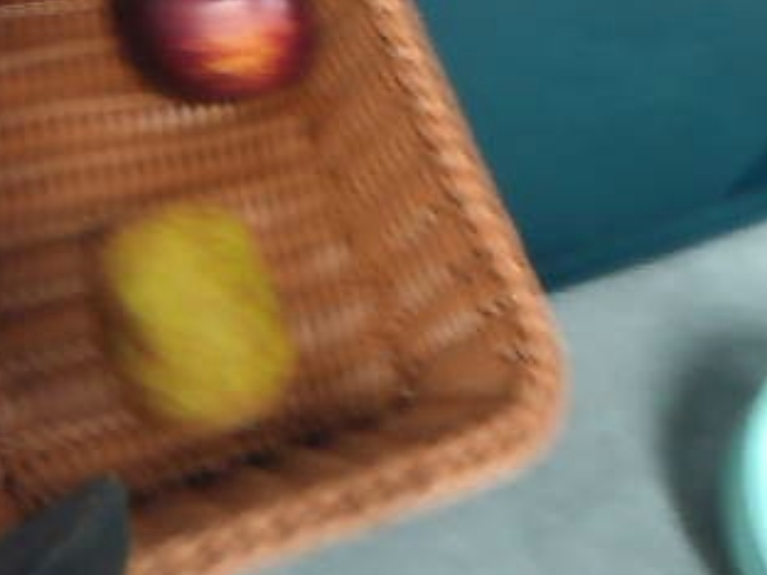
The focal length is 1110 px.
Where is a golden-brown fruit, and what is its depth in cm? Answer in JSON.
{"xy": [192, 315], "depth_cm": 32.0}
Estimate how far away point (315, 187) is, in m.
0.403
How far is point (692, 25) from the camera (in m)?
0.506
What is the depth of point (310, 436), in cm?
36.5
